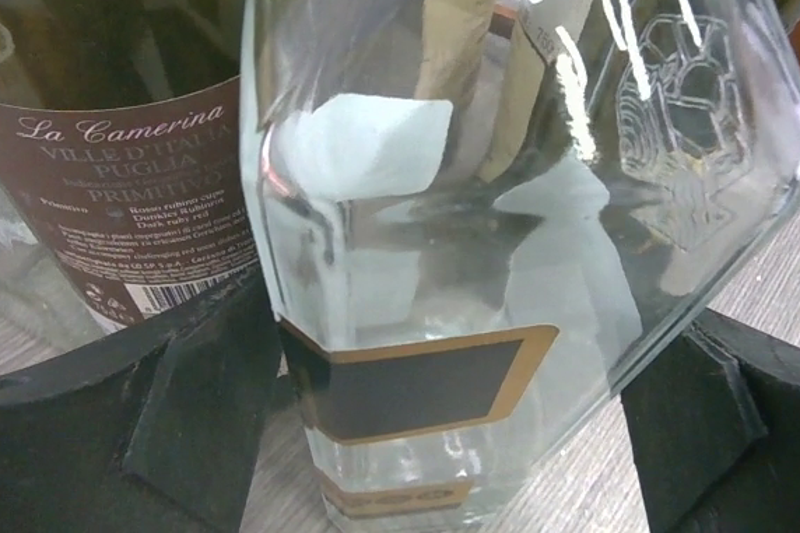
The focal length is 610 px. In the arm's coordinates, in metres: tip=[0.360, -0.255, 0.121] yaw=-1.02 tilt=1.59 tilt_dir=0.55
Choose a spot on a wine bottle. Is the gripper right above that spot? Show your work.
Wine bottle: pixel (494, 141)
Going straight down, the gripper lands at: (422, 430)
Gap right in the picture: about -0.001 m
Gap up in the picture: about -0.036 m (as if seen from straight overhead; perspective puts the point's pixel above the landing spot)
Picture right, in the arm's axes = (cos(yaw), sin(yaw)) = (cos(-1.02), sin(-1.02)) = (0.523, -0.852)
Picture up, in the arm's axes = (-sin(yaw), cos(yaw)) = (0.852, 0.523)
Move = gap right * picture right + gap up * picture up = -0.001 * (0.523, -0.852) + (-0.036) * (0.852, 0.523) = (-0.031, -0.018) m
Target = tip + move = (0.360, -0.255) + (-0.031, -0.018) = (0.329, -0.273) m
Distance to move = sqrt((-0.031)^2 + (-0.018)^2) = 0.036 m
Lined up (within 0.02 m)? 0.036 >= 0.02, so no
